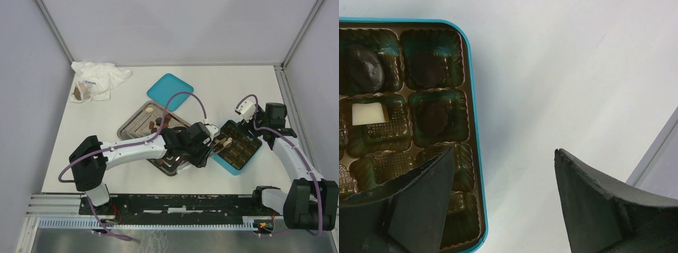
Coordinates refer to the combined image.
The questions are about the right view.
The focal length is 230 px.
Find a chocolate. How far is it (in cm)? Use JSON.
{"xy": [367, 113], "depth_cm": 16.5}
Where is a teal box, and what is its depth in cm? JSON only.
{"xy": [472, 105], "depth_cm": 16.8}
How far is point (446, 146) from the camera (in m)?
0.19
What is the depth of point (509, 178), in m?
0.25
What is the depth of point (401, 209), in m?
0.07
